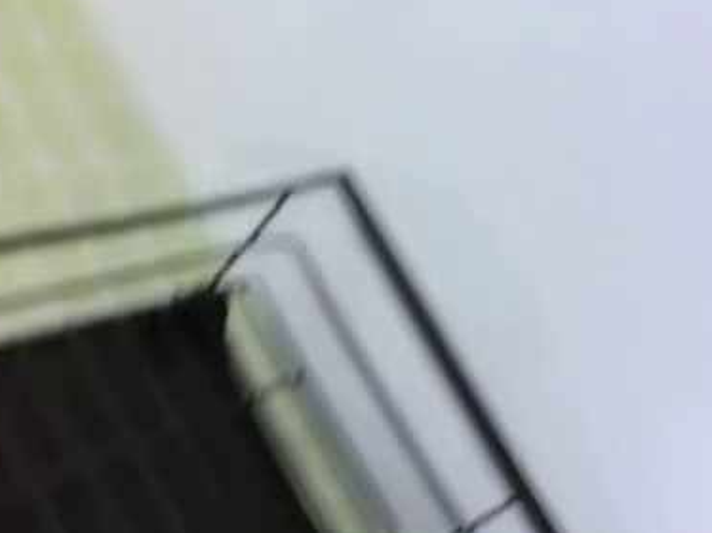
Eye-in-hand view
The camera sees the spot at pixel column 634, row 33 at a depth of 50 cm.
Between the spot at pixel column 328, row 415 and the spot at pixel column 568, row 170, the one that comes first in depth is the spot at pixel column 568, row 170.
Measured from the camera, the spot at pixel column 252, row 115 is 65 cm away.
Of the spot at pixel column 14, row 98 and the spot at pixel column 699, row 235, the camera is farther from the spot at pixel column 14, row 98.
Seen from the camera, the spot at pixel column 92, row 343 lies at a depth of 61 cm.
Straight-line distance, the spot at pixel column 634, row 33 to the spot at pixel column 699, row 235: 9 cm.
